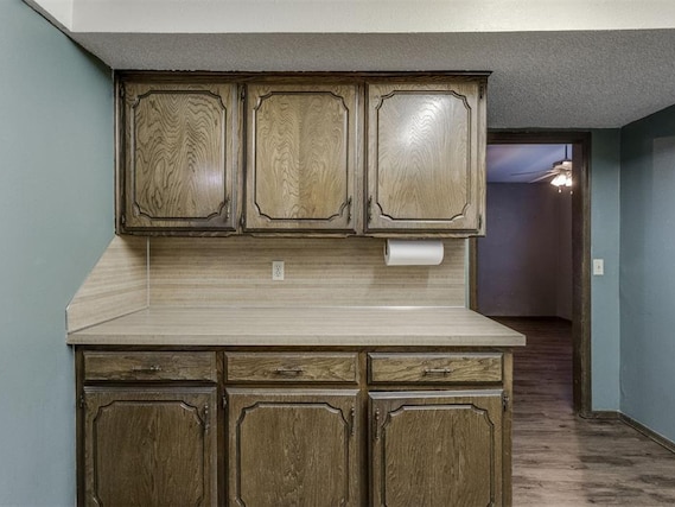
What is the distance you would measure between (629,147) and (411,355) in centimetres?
231

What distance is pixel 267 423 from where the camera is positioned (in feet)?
5.46

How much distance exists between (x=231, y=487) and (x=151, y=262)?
3.92 ft

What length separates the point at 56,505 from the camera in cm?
158

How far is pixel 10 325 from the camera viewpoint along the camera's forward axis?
4.47 feet

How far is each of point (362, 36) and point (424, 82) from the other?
437 mm

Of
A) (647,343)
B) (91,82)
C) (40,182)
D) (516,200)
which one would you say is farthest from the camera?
(516,200)

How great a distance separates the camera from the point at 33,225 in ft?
4.76

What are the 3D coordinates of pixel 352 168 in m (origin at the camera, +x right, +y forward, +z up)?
(0.07, 1.96, 0.38)

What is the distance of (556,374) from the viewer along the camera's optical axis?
3.95m

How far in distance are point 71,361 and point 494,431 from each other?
1642mm

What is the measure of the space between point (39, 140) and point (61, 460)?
115 cm

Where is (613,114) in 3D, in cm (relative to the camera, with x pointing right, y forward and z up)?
(166, 265, 83)

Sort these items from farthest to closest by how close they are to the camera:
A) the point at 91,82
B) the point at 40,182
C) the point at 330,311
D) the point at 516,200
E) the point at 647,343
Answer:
the point at 516,200, the point at 647,343, the point at 330,311, the point at 91,82, the point at 40,182

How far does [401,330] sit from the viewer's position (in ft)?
5.70

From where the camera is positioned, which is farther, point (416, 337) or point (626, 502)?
point (626, 502)

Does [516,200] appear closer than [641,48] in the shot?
No

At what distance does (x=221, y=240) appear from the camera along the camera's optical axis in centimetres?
229

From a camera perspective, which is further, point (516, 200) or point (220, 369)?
point (516, 200)

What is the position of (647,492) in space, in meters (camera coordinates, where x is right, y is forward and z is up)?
(1.50, 2.14, -1.15)

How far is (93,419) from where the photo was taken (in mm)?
1667

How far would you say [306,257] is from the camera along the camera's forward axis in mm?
2318

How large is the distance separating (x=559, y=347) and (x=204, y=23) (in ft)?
16.1
